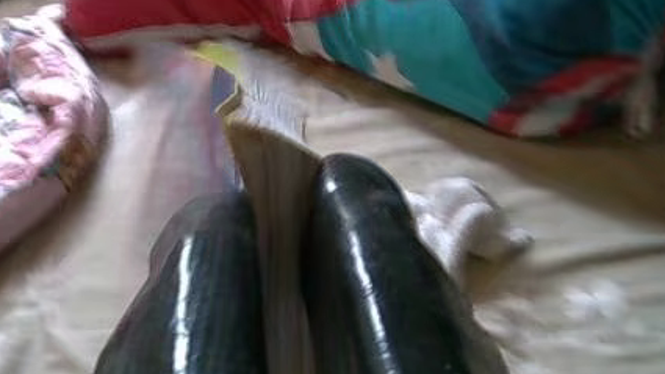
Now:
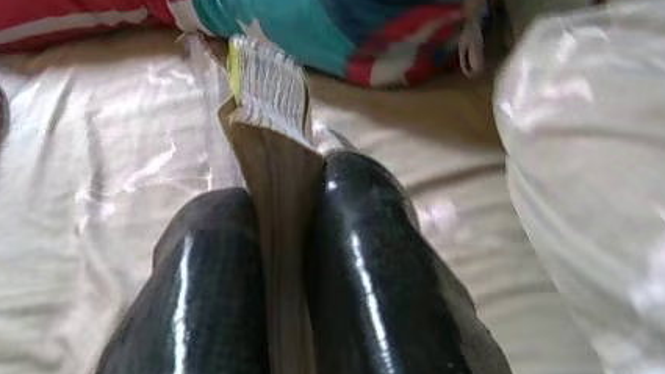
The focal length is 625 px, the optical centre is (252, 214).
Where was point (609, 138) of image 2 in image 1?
out of view
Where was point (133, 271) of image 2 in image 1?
hidden
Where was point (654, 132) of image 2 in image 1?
out of view
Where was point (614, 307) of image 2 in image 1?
out of view
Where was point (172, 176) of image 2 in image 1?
hidden
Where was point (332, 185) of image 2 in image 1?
on the gripper
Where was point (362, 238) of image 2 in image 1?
on the gripper
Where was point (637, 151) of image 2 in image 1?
out of view
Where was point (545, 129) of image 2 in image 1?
out of view
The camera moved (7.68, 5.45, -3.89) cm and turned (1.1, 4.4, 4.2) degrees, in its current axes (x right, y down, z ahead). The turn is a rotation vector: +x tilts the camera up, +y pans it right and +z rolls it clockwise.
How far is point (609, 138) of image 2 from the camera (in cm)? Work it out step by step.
In image 1: out of view, so can't triangulate
Depth ≈ 39.9 cm
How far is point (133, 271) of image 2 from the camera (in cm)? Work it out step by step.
In image 1: hidden, so can't triangulate
Depth ≈ 57.7 cm
